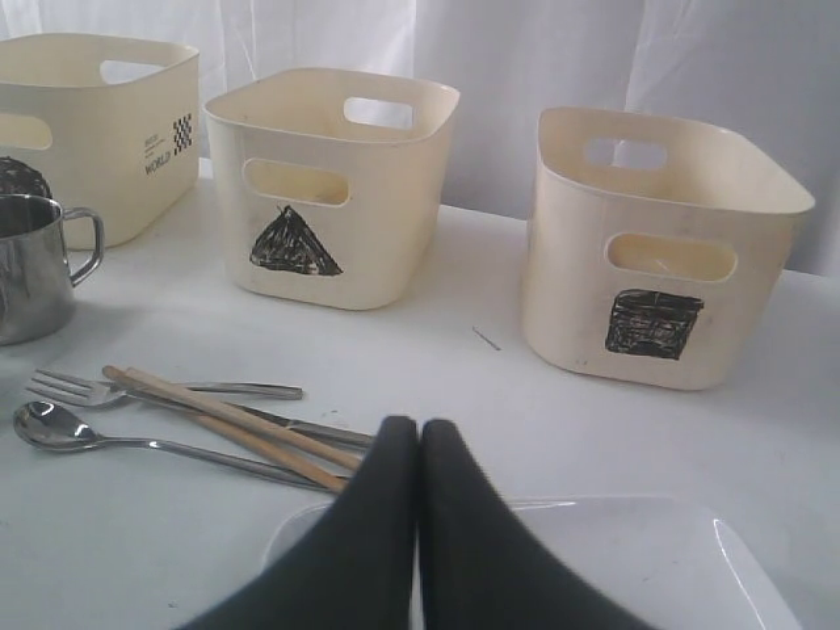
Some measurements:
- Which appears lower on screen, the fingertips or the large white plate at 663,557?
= the large white plate at 663,557
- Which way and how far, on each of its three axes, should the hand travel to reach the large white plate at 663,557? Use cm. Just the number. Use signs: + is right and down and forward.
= (12.8, 17.4, 16.2)
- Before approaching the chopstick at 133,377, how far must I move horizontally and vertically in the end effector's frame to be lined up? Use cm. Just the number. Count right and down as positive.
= (-17.8, 12.6)
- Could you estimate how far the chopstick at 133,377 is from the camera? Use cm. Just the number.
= 41.4
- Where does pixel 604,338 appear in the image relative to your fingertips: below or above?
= above
